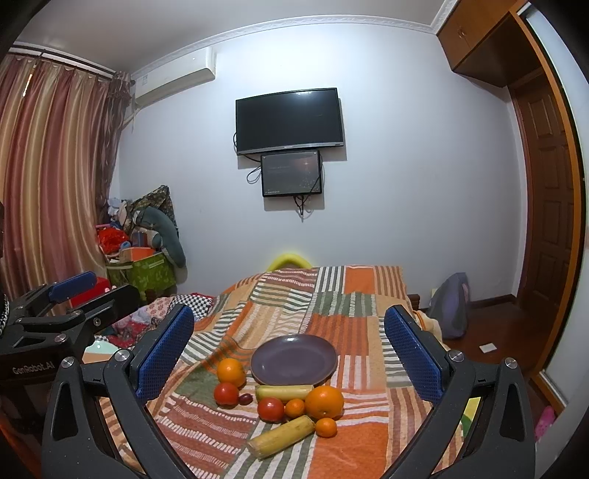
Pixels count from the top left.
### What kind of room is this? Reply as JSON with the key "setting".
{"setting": "bedroom"}

### Camera distance of the point at <451, 306> (centimetres)?
About 117 cm from the camera.

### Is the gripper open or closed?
Wide open

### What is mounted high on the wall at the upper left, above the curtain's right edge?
It is a white air conditioner unit.

